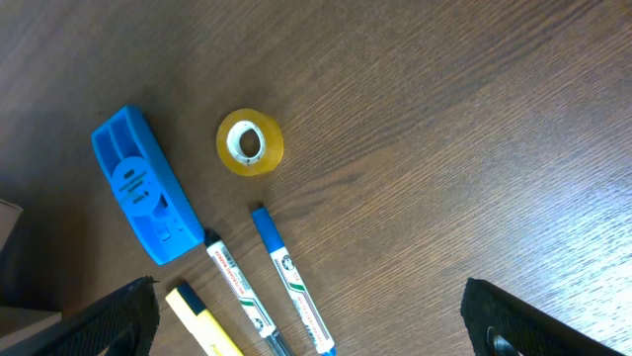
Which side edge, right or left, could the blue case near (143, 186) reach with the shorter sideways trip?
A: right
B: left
B: left
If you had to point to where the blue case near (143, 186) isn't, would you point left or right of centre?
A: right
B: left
A: right
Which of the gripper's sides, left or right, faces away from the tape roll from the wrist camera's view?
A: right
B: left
A: right
